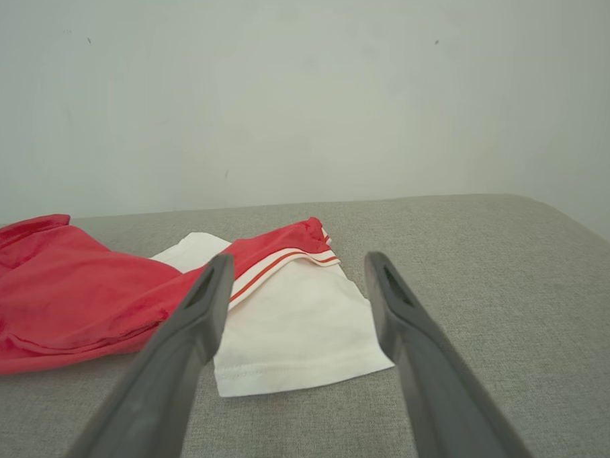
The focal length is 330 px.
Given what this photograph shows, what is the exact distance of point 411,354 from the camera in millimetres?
74

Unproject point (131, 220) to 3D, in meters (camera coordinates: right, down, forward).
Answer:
(-0.244, -0.011, 0.464)

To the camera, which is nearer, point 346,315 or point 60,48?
point 346,315

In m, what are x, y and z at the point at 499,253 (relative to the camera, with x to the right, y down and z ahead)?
(0.200, 0.025, 0.329)

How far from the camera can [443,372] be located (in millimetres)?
67

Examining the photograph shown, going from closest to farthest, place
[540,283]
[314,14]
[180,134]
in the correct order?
1. [540,283]
2. [314,14]
3. [180,134]

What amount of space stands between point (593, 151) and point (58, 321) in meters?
0.890

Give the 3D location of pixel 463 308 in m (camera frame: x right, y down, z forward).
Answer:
(0.129, 0.064, 0.257)

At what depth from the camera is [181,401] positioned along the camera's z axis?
0.067m

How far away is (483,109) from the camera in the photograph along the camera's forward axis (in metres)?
0.612

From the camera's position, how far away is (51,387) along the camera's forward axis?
8.57 inches

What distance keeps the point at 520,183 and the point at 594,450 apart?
24.49 inches

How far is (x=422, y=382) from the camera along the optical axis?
0.067m

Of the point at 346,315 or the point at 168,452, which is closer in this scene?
the point at 168,452

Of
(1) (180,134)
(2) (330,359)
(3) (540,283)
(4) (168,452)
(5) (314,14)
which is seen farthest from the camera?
(1) (180,134)

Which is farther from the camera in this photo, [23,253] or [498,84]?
[498,84]

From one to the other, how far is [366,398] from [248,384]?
74 mm

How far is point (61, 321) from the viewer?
230mm

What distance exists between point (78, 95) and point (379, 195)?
1.944 feet

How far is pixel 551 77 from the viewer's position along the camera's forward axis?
587 mm

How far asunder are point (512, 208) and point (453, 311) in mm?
276

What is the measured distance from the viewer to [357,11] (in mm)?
551

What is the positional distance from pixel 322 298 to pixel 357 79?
1.589ft
